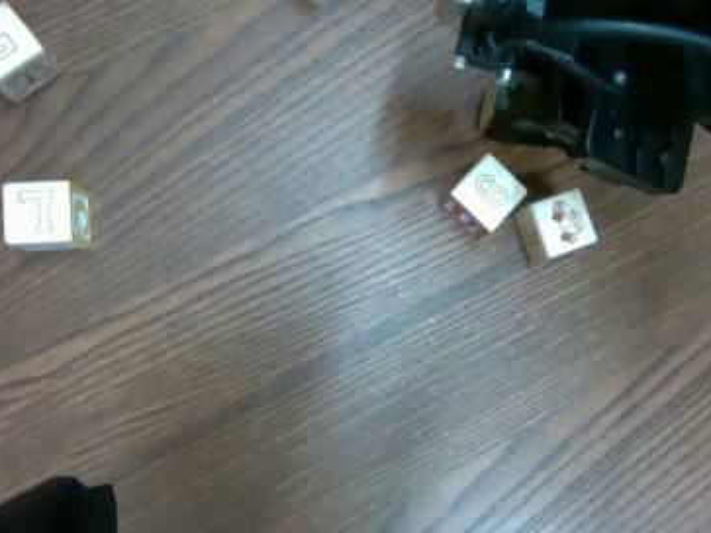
Camera distance of the spot at pixel (410, 355)? No need to be exact.
35 centimetres.
Distance of the pale picture cube seen at (561, 226) from the lens? No need to be exact.
33 centimetres.
Depth comparison between the spot at pixel (24, 247) and the spot at pixel (710, 26): which is farther?
The spot at pixel (24, 247).
